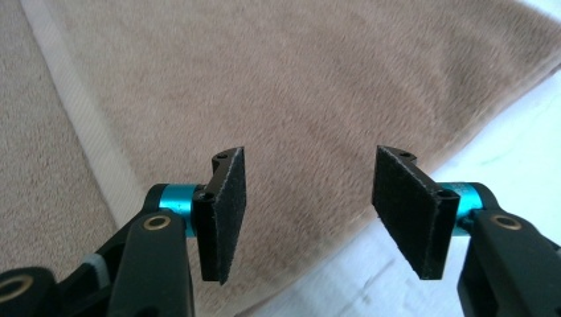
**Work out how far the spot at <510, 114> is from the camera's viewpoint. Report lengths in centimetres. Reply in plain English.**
About 17.7 centimetres.

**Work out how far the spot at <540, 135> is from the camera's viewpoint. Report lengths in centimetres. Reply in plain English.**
About 17.0 centimetres.

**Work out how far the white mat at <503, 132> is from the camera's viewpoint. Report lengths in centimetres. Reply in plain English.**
About 17.1 centimetres.

